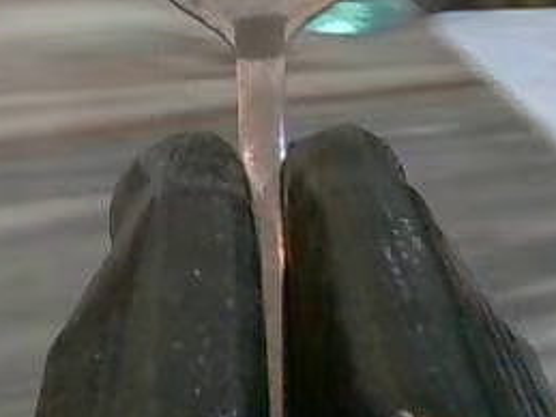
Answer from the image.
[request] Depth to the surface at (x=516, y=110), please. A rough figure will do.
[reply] Roughly 37 cm
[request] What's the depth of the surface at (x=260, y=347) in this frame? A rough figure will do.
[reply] Roughly 7 cm
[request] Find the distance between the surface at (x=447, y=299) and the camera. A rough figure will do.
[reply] Roughly 7 cm
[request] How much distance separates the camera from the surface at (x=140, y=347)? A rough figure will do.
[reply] Roughly 6 cm
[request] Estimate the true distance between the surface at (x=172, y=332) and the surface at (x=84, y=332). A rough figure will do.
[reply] Roughly 1 cm
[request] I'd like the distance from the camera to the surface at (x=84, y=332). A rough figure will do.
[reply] Roughly 7 cm
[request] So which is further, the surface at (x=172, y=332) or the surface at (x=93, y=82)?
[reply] The surface at (x=93, y=82)
